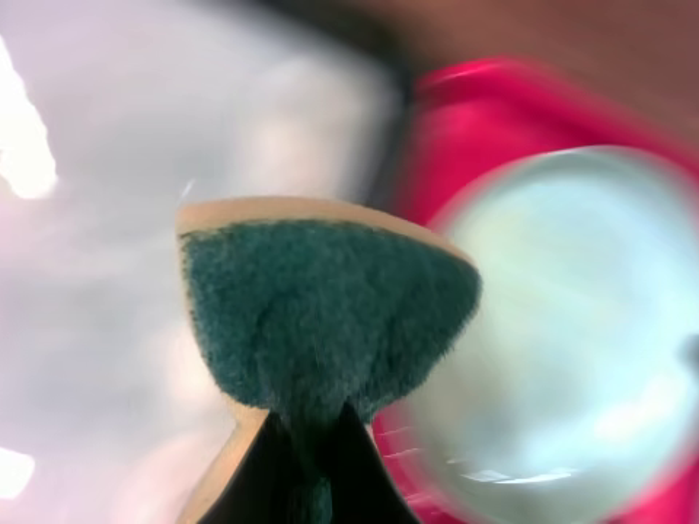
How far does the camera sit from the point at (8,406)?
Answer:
Around 17.8 centimetres
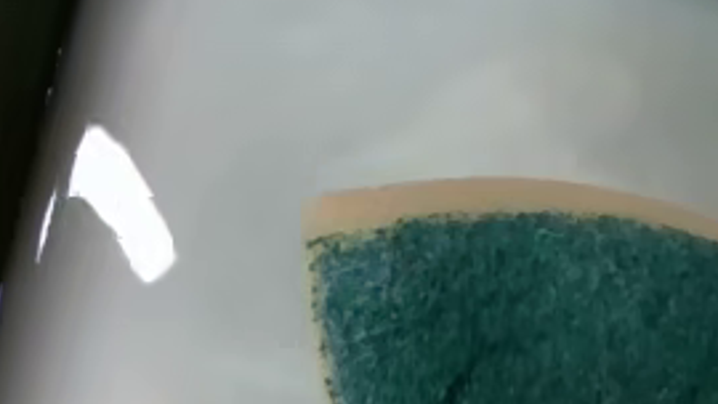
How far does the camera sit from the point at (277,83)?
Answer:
Around 18.7 centimetres
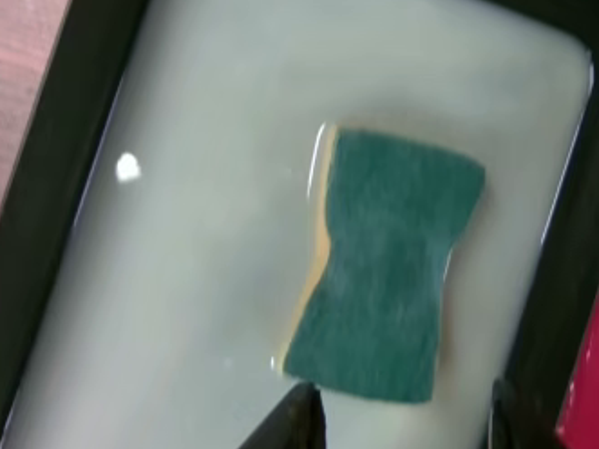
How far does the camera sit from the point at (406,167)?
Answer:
Around 19.6 centimetres
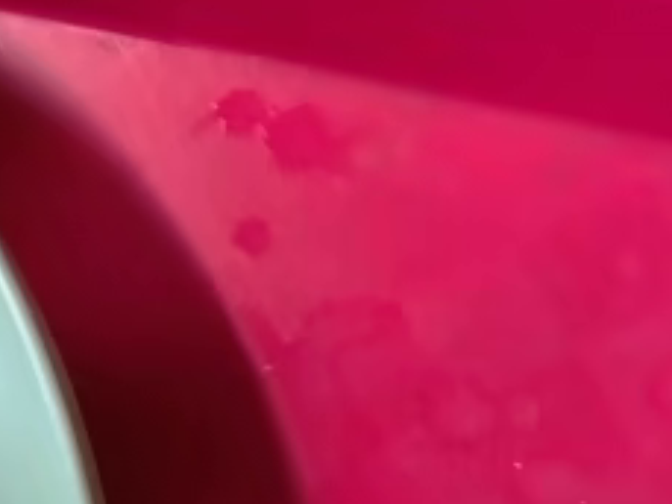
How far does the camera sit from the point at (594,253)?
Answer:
Around 10.1 centimetres
